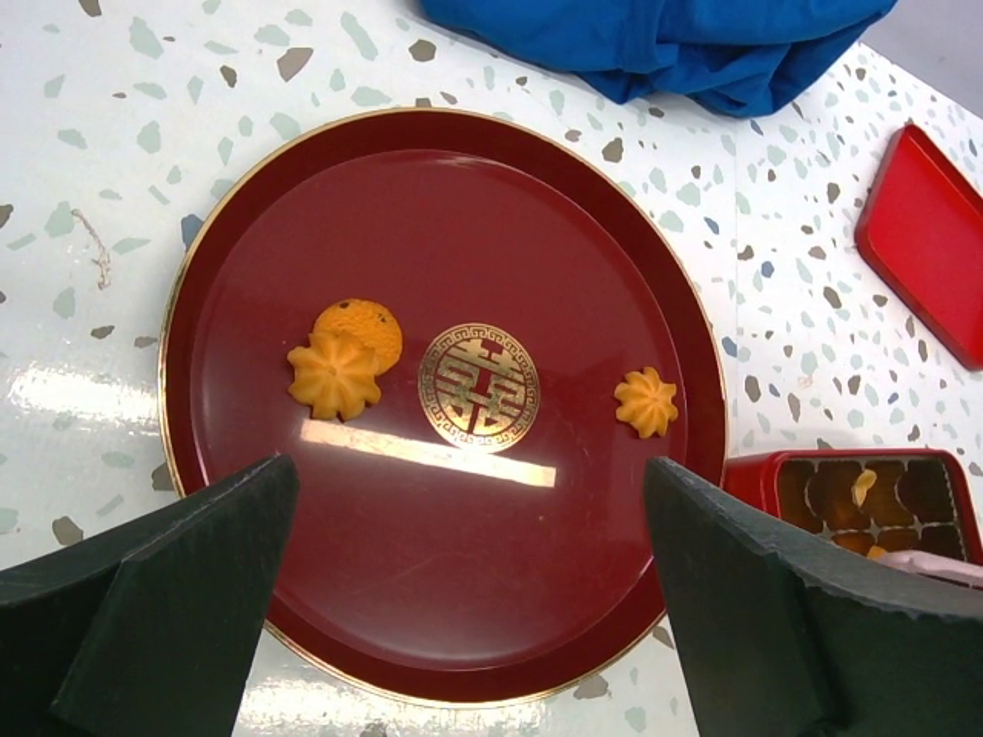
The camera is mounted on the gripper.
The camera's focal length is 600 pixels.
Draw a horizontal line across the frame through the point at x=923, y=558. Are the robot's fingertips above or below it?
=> above
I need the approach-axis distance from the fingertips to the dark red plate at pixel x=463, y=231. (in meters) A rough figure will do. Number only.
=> 0.21
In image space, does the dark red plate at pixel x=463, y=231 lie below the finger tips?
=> no
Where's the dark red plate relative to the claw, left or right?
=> left
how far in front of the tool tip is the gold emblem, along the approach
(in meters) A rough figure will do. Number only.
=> 0.13
